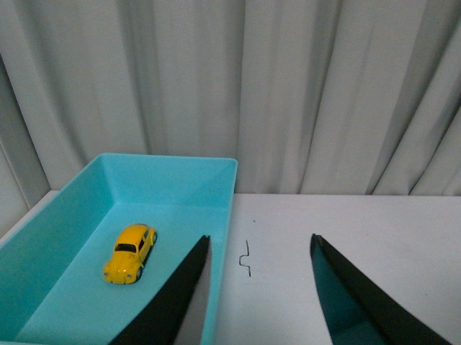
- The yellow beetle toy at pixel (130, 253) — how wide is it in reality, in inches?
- approximately 1.8in
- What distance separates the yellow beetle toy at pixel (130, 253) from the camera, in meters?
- approximately 0.384m
